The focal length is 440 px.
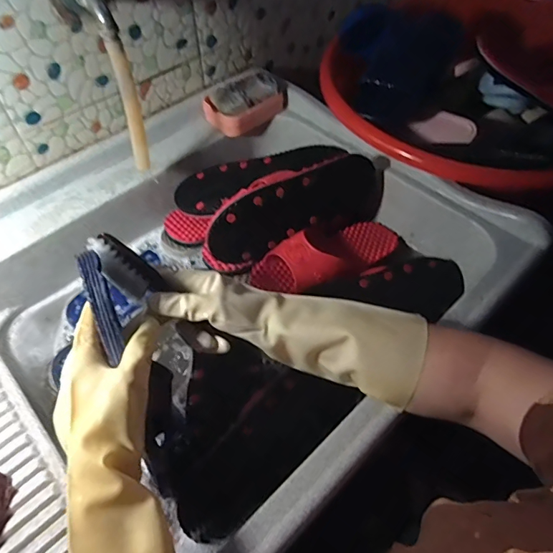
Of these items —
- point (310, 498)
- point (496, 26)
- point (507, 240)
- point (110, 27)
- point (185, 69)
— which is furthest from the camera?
point (496, 26)

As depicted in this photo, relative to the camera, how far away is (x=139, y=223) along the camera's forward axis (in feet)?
2.29

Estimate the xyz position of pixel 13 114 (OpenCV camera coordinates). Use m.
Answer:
(-0.331, -0.203, 0.554)

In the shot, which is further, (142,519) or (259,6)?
(259,6)

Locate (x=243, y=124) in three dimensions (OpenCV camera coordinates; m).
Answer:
(-0.052, -0.241, 0.697)

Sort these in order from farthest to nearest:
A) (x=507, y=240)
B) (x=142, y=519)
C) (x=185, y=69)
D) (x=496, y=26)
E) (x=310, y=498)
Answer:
(x=496, y=26) > (x=185, y=69) > (x=507, y=240) > (x=310, y=498) > (x=142, y=519)

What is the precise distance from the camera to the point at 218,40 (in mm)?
703

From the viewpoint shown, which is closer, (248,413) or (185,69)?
(248,413)

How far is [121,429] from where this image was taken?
354mm

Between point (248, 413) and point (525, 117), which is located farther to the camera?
point (525, 117)

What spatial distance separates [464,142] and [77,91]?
1.817ft

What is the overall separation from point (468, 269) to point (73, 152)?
1.950ft

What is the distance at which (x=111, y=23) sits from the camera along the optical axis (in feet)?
1.60

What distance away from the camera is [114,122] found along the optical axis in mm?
659

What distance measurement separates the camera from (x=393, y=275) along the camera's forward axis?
23.90 inches

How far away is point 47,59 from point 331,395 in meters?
0.54

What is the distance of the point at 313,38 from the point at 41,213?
23.79 inches

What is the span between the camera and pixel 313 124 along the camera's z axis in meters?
0.72

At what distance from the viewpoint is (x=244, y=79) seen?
2.325 feet

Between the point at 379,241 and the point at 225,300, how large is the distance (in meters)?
0.34

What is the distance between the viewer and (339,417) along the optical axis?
50.8 centimetres

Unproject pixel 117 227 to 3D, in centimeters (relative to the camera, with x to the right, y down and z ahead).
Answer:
(-24.4, -7.5, 67.5)

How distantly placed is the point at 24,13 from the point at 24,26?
14 millimetres
